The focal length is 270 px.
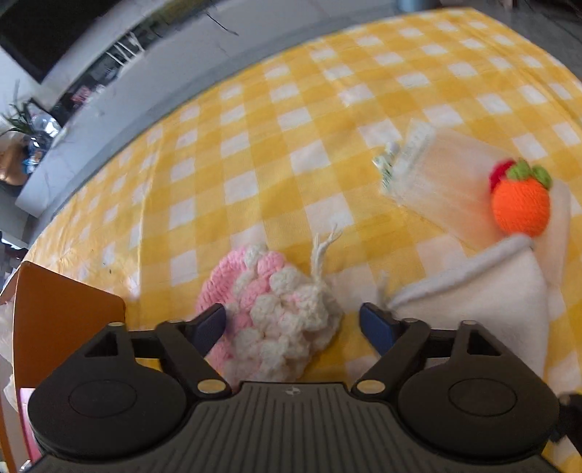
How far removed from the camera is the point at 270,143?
229mm

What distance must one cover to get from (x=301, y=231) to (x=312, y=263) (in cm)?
2.7

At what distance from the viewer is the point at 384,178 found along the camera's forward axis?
17.6cm

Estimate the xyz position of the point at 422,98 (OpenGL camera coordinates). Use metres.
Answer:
(0.115, 0.127, -0.194)

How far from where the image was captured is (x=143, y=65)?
1.03 m

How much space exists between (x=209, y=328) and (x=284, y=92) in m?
0.24

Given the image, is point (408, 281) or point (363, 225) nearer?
point (408, 281)

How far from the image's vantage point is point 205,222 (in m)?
0.22

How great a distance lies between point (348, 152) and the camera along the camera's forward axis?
19.8 cm

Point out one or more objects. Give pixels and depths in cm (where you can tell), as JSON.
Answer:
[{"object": "yellow checked tablecloth", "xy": [254, 145], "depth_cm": 23.5}, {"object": "orange panel", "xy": [61, 316]}]

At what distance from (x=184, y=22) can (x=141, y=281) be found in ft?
5.04

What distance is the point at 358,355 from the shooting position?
14.3 centimetres

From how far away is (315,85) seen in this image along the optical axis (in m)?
0.24

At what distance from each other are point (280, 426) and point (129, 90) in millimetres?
1648

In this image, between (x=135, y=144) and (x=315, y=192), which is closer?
(x=315, y=192)

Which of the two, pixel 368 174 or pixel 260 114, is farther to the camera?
pixel 260 114

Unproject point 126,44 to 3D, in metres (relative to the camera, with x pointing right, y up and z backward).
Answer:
(-0.943, 1.128, -1.019)

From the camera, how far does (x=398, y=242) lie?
0.16m
